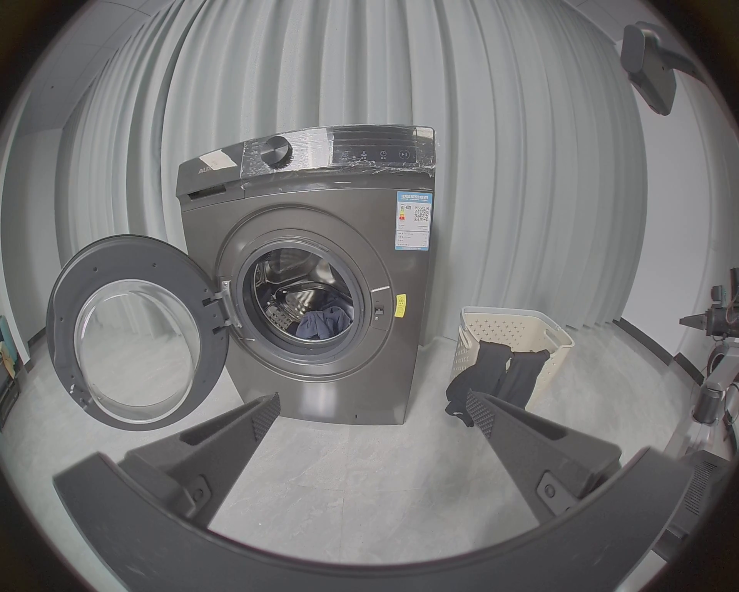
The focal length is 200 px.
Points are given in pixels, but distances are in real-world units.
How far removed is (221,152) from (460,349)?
893mm

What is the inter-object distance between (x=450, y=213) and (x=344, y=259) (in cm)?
69.3

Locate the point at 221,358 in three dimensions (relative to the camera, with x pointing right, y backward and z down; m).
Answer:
(-0.387, -0.436, 0.169)

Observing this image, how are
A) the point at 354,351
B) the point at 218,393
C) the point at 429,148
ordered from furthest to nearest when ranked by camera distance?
1. the point at 218,393
2. the point at 354,351
3. the point at 429,148

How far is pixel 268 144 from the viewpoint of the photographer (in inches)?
11.69

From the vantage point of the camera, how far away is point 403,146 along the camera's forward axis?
304 millimetres

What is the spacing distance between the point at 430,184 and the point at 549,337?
2.420 feet

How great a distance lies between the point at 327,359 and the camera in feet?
1.65

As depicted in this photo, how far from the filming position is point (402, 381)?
0.52 m

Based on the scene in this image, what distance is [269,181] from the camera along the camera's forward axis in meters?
0.33

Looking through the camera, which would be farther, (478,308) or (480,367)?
(478,308)

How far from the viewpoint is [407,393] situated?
542 millimetres

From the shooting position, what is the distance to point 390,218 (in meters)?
0.36

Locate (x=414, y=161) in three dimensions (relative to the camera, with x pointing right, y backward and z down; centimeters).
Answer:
(8.0, -31.0, -23.6)

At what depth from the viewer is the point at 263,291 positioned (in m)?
0.69

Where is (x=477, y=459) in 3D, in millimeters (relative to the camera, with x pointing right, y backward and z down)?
(349, -475, 535)

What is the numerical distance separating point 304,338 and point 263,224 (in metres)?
0.35

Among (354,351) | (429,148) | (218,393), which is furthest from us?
(218,393)

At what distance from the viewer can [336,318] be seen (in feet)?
2.39

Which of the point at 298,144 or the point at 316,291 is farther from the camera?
the point at 316,291

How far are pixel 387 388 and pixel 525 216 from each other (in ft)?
3.53

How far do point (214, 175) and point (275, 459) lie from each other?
0.80m

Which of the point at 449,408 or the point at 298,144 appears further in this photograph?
the point at 449,408
